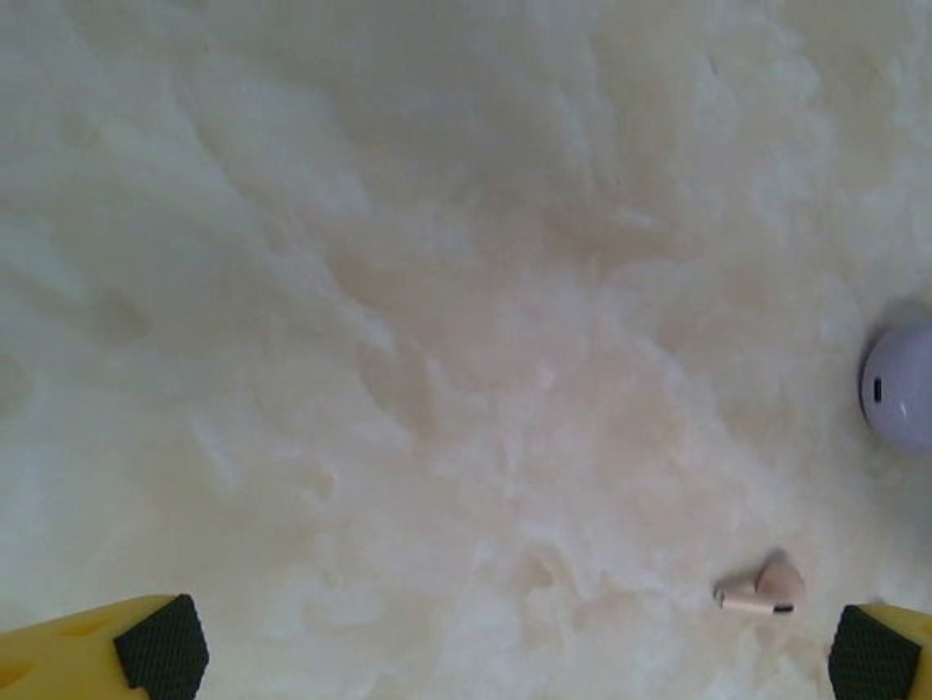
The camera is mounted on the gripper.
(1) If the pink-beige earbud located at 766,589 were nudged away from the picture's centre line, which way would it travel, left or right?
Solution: right
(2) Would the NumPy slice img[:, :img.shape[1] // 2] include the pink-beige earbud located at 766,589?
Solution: no
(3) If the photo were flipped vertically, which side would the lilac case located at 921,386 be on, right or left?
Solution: right
